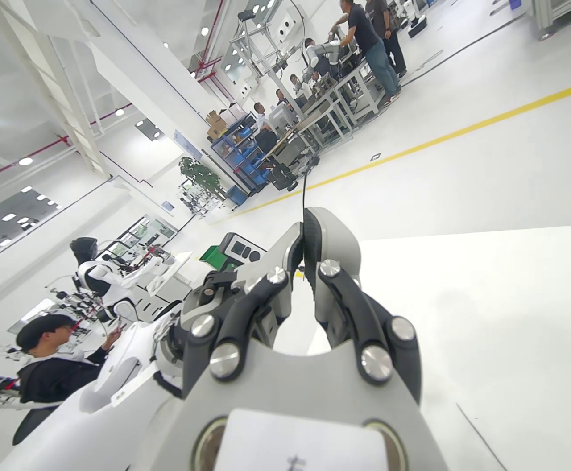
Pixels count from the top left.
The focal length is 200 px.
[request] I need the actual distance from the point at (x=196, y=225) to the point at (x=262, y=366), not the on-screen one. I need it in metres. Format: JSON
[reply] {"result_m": 6.914}
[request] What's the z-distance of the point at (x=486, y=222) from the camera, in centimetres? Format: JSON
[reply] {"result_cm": 110.2}
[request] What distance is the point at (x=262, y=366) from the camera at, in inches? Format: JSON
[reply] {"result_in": 2.4}
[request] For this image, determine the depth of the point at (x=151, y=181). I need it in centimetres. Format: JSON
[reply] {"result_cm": 599.6}
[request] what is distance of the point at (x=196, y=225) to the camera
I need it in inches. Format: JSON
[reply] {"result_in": 242.0}
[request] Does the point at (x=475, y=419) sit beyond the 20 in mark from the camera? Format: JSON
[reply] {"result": false}
